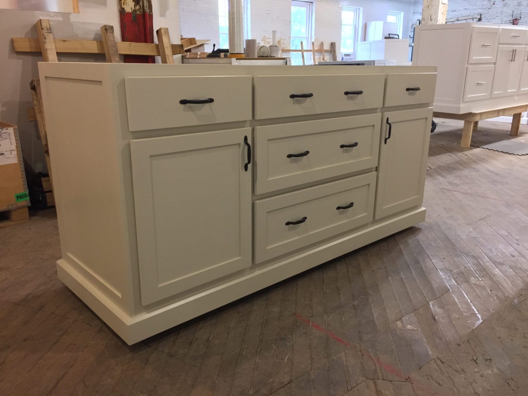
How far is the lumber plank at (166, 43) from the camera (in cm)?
294.1
